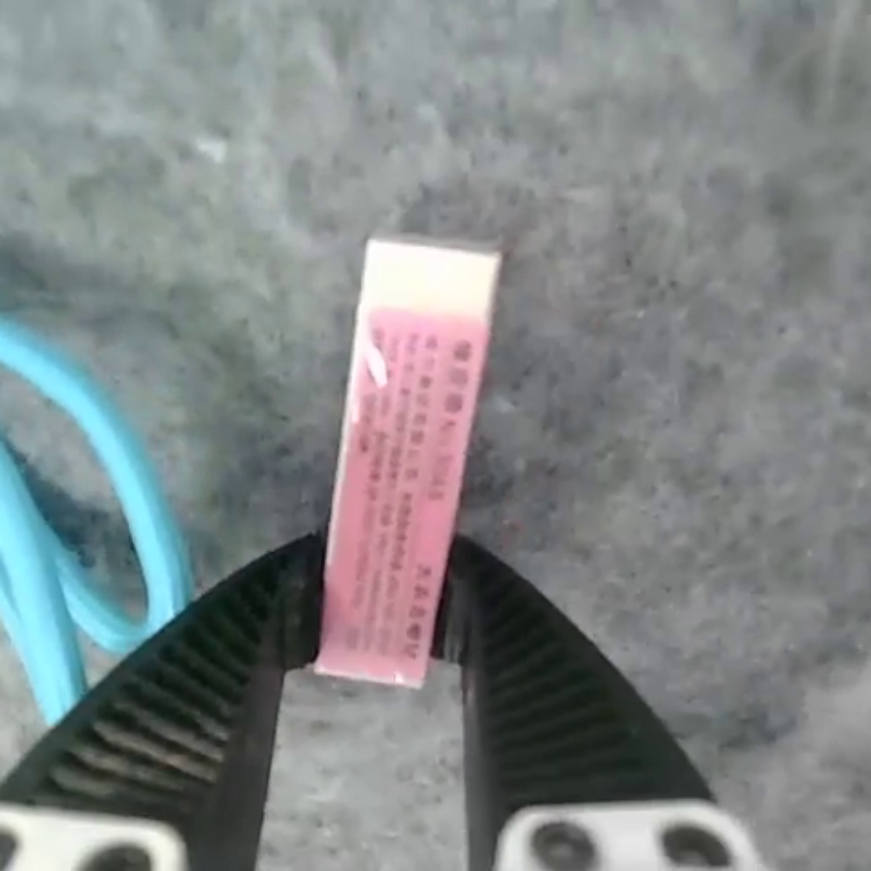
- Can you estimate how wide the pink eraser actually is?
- roughly 1.6 centimetres
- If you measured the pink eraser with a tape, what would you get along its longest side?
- roughly 6.2 centimetres
